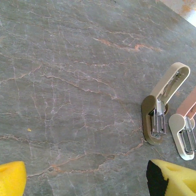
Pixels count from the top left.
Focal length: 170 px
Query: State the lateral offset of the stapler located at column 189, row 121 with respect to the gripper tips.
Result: 0.156 m to the right
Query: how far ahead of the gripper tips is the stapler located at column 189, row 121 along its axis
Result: 0.155 m
